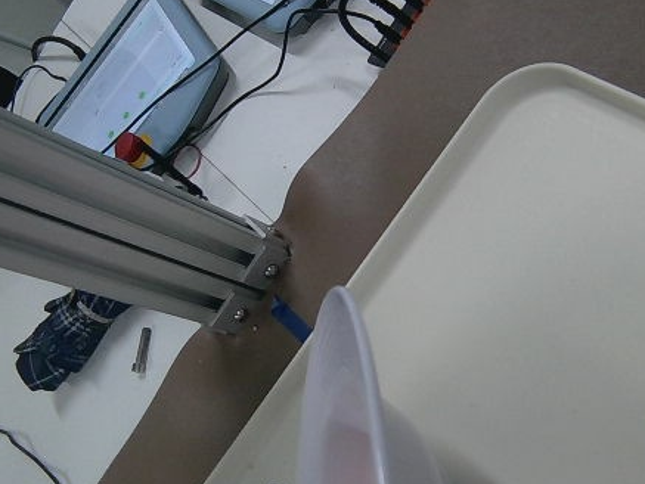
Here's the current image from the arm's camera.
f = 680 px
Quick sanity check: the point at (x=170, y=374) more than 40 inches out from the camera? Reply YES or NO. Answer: NO
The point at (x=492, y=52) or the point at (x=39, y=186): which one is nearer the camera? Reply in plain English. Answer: Checking the point at (x=492, y=52) against the point at (x=39, y=186), the one with less depth is the point at (x=39, y=186).
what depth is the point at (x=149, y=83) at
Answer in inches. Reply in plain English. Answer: The distance from the camera to the point at (x=149, y=83) comes out to 28.3 inches.
